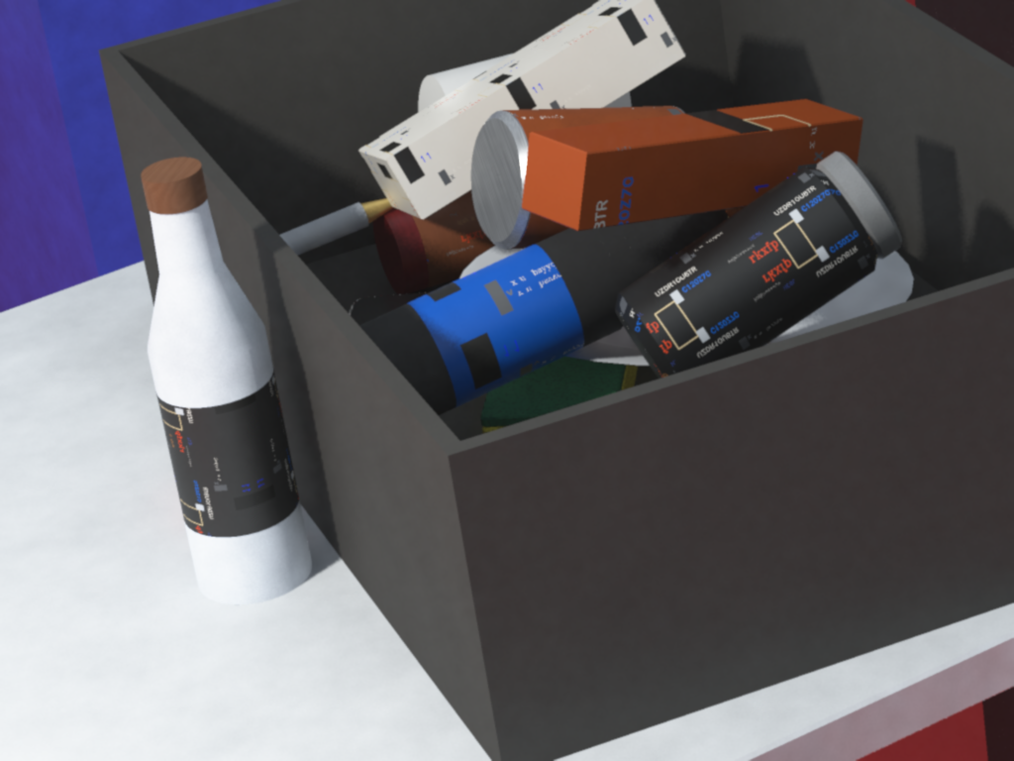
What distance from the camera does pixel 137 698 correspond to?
5.442 feet

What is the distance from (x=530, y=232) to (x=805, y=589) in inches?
11.87

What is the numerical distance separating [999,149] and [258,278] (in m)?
0.398

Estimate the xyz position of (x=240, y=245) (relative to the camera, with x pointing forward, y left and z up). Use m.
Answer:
(1.763, 0.140, 0.071)

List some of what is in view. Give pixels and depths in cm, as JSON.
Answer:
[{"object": "box", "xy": [521, 81], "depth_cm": 187.6}]

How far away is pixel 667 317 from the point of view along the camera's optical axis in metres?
1.705

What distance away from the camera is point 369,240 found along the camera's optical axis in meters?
2.087

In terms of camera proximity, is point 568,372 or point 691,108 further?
point 691,108

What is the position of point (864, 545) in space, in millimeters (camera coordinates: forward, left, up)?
(1574, -167, -77)

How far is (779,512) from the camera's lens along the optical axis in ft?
5.081

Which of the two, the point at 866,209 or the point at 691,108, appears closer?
the point at 866,209

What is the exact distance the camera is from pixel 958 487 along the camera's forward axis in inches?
62.21

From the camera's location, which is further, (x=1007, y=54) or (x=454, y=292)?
(x=1007, y=54)

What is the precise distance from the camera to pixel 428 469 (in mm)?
1514

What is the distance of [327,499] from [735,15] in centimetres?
51.2

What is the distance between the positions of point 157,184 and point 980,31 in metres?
0.859

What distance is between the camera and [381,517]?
5.358 feet

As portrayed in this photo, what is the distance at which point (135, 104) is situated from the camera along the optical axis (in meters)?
1.926
